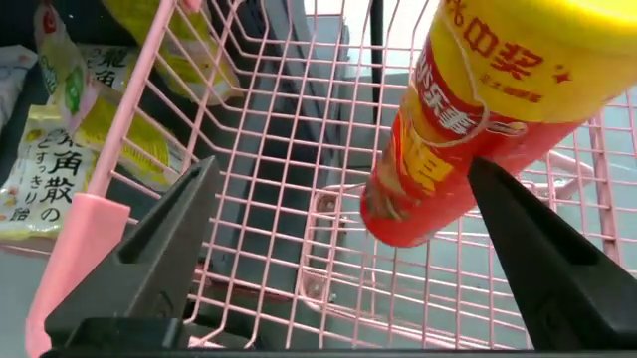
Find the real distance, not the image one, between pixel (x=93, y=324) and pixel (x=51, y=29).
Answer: around 347 millimeters
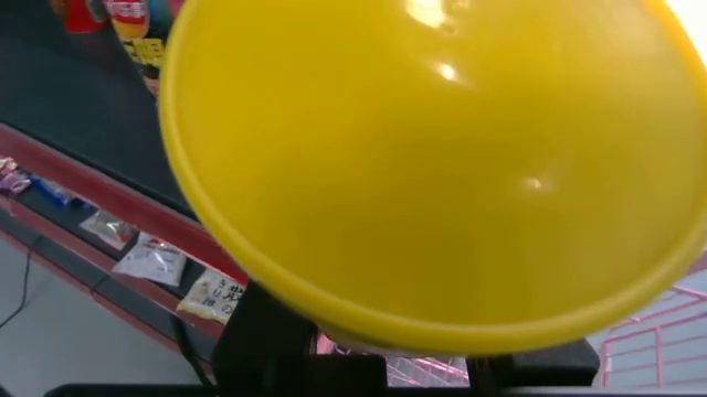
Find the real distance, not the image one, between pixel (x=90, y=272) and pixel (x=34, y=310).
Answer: around 240 millimeters
